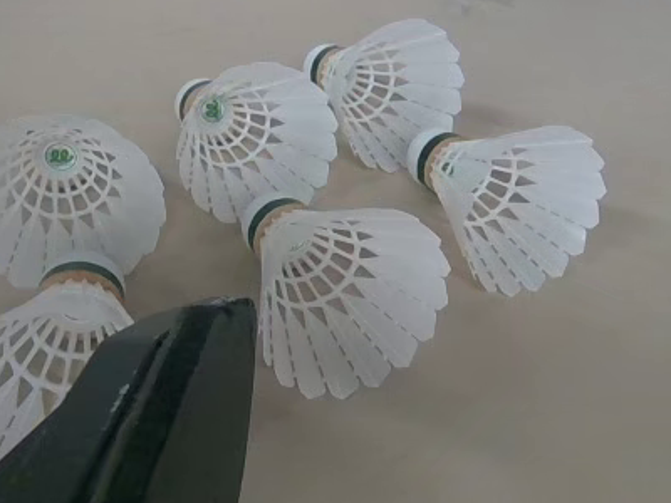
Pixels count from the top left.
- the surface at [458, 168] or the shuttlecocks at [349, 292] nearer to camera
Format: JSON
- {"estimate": "shuttlecocks at [349, 292]"}
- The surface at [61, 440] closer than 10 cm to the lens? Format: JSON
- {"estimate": true}
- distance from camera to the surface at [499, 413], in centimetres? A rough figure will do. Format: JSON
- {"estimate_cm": 19}
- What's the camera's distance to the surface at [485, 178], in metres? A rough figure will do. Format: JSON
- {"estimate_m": 0.24}
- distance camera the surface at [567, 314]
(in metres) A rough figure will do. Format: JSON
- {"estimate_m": 0.22}
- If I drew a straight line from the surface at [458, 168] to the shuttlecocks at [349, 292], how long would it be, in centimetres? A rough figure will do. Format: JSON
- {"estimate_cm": 8}
